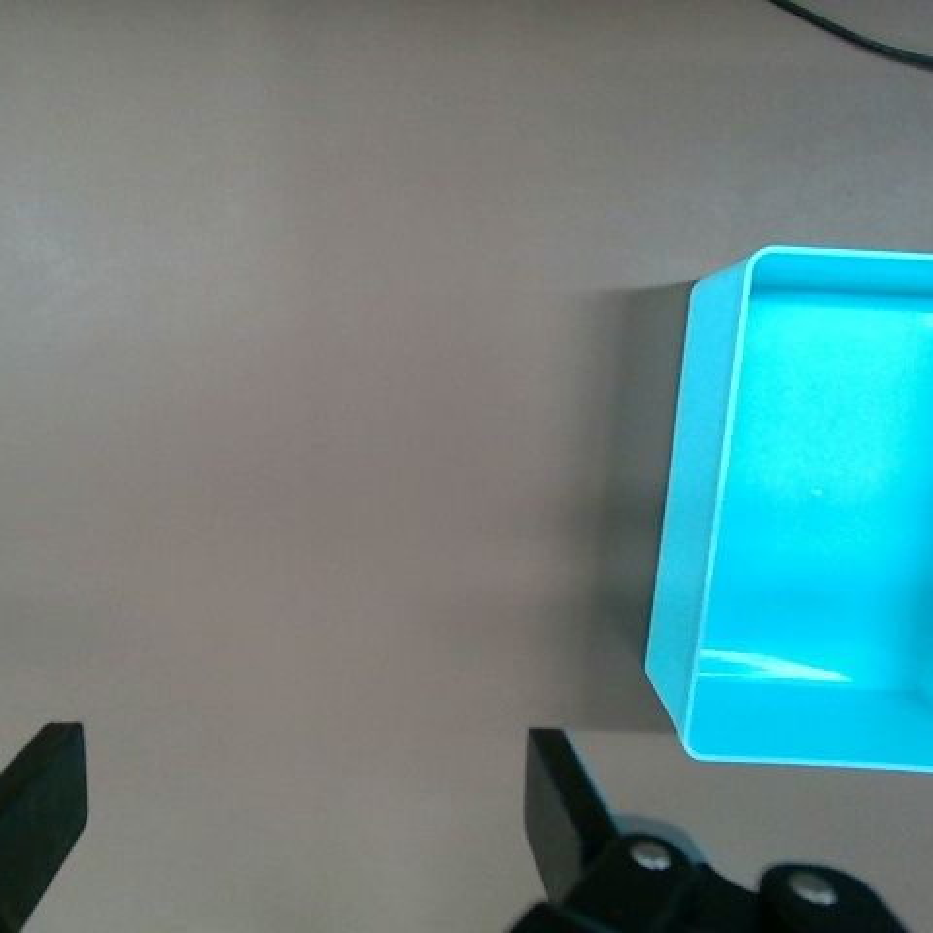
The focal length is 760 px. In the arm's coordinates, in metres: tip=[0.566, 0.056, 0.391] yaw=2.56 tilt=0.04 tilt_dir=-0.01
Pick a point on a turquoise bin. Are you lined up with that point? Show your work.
Turquoise bin: at (685, 545)
Where the gripper would land: (359, 477)
Gap right in the picture ~ 0.215 m
Gap up in the picture ~ -0.037 m
Picture right, in the arm's axes = (cos(yaw), sin(yaw)) = (cos(2.56), sin(2.56)) = (-0.836, 0.549)
Picture up, in the arm's axes = (-sin(yaw), cos(yaw)) = (-0.549, -0.836)
Move = gap right * picture right + gap up * picture up = 0.215 * (-0.836, 0.549) + (-0.037) * (-0.549, -0.836) = (-0.159, 0.149) m
New position = tip + move = (0.566, 0.056) + (-0.159, 0.149) = (0.407, 0.205) m
Distance to move = sqrt((-0.159)**2 + 0.149**2) = 0.218 m
Lined up (within 0.02 m)? 0.218 >= 0.02, so no
